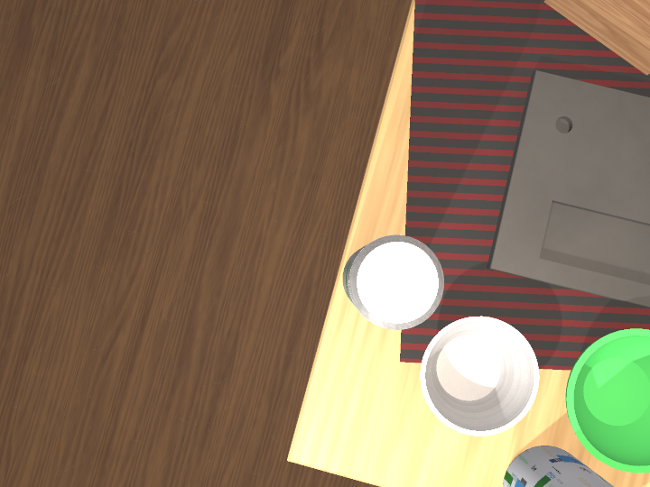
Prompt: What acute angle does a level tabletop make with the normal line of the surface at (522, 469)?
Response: Roughly 0°

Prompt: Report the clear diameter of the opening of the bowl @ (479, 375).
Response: Roughly 3.1 inches

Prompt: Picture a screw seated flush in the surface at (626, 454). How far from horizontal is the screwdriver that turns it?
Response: Roughly 30°

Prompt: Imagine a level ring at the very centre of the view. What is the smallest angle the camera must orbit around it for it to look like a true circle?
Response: Roughly 3°

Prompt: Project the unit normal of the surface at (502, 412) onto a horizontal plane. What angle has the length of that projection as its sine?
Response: Roughly 66°

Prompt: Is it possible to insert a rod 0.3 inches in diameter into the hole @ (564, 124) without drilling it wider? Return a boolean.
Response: True

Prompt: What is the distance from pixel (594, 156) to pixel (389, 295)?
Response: Roughly 9.3 inches

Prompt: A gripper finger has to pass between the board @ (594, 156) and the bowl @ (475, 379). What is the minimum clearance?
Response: Roughly 1.7 inches

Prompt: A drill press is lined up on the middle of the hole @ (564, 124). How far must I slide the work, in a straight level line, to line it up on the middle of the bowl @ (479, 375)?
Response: Roughly 8.0 inches

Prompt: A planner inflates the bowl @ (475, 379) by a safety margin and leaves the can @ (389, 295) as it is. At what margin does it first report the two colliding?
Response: Roughly 1.2 inches

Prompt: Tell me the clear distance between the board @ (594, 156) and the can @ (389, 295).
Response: Roughly 2.4 inches

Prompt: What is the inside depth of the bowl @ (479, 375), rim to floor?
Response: Roughly 1.2 inches

